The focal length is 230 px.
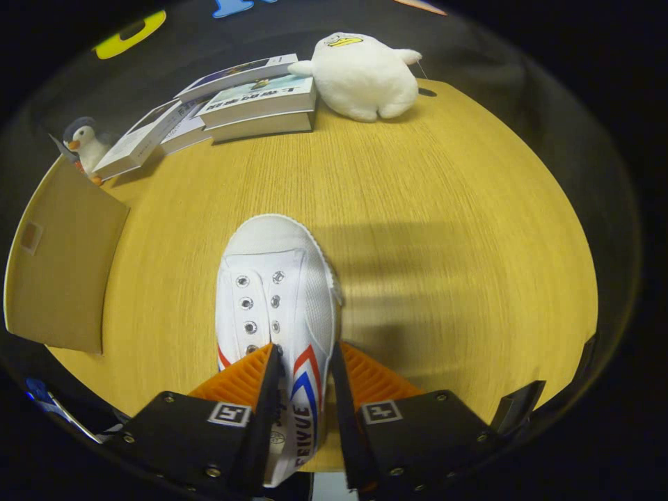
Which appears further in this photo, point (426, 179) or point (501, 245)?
point (426, 179)

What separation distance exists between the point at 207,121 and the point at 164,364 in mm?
369

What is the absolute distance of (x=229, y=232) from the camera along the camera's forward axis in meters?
0.220

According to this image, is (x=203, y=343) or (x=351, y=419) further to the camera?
(x=203, y=343)

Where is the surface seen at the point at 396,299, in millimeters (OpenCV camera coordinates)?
(52, 45, 179)

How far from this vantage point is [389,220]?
0.208m

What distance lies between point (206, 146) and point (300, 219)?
0.254 metres

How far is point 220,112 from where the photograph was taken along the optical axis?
0.233 m

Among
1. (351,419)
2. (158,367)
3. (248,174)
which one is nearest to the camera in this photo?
(351,419)

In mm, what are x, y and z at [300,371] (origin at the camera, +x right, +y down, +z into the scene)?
(-17, 82, 116)

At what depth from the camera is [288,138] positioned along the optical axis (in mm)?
277

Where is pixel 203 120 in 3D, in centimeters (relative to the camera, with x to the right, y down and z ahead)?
(-17.9, -22.3, 23.9)

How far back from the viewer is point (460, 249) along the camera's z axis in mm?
190

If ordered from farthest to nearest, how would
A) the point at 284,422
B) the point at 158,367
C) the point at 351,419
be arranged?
the point at 158,367
the point at 284,422
the point at 351,419

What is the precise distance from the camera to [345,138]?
26.5 cm

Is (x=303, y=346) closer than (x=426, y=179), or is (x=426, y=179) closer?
(x=303, y=346)

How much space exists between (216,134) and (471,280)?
15.46 inches

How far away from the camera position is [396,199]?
8.56 inches

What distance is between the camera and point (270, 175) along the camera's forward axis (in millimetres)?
249

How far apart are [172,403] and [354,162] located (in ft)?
0.919

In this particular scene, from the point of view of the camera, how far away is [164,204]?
25.6cm

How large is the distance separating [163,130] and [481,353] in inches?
23.55

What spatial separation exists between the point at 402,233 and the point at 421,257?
0.030m
